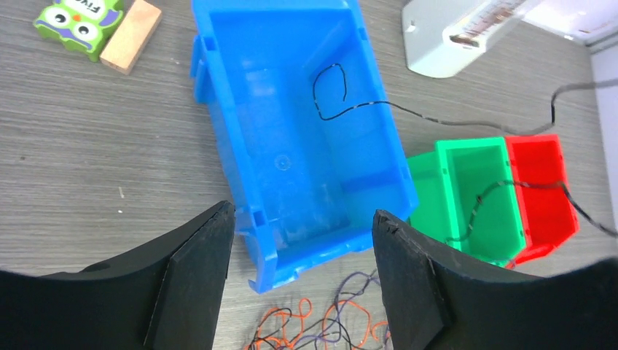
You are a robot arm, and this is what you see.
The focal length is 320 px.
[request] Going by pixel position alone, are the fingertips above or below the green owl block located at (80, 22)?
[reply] below
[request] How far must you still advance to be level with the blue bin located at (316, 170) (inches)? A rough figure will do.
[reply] 6 inches
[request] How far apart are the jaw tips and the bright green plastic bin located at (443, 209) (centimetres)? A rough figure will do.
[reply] 26 centimetres
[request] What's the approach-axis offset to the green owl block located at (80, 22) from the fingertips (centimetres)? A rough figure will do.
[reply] 21 centimetres
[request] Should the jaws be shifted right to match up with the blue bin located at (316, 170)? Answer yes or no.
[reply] yes
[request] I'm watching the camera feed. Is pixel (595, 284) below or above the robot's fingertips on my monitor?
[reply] below
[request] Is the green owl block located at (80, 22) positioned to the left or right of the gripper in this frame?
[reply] left
